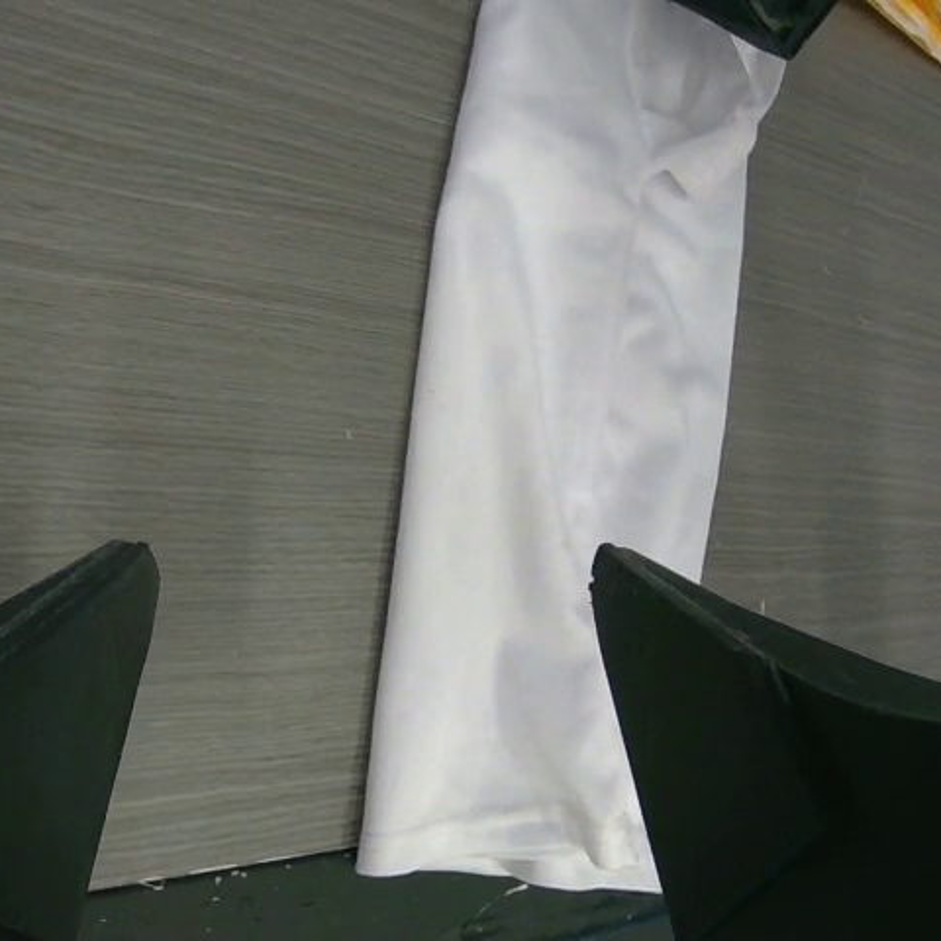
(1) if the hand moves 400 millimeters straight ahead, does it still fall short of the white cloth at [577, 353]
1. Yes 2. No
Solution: 2
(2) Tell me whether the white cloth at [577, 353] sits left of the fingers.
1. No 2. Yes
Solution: 1
